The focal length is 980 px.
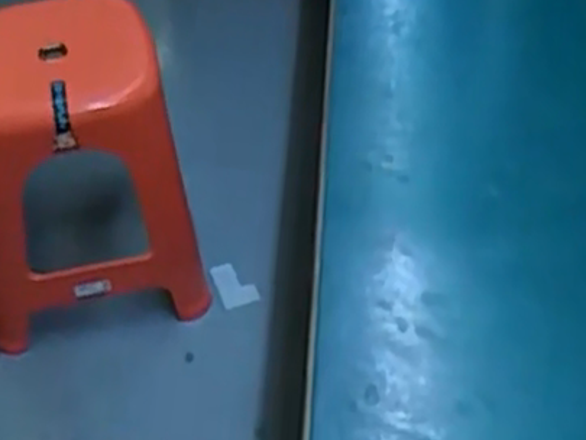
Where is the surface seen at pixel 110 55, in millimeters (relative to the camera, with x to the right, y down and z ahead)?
(-262, -236, 1378)

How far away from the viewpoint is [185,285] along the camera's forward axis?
1.586 metres

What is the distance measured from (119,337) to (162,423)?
18.6cm

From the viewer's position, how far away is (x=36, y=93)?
137.9cm

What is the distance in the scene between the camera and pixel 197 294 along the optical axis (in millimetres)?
1613

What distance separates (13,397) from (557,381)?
3.333 ft

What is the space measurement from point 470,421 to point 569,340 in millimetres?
106

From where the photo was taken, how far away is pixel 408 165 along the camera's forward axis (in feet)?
2.848

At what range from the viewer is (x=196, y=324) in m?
1.609

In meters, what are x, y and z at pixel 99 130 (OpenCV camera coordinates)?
(-0.294, -0.134, 1.460)

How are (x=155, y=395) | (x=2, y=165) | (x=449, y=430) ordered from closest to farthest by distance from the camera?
(x=449, y=430) < (x=2, y=165) < (x=155, y=395)

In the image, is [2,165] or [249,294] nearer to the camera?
[2,165]

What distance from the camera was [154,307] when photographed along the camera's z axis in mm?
1610

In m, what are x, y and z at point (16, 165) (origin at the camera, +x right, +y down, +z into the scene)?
(-0.399, -0.077, 1.376)

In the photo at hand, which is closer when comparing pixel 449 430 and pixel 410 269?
pixel 449 430

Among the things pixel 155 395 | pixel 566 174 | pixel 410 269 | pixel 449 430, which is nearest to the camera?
pixel 449 430

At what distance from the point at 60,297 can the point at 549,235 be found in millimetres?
872

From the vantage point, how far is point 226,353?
1.571 m

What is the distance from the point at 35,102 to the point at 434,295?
798 mm

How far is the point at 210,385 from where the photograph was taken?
1.535 metres

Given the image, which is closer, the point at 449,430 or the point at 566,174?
the point at 449,430

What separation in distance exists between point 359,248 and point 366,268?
0.027 meters

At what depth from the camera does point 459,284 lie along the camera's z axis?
78.6cm
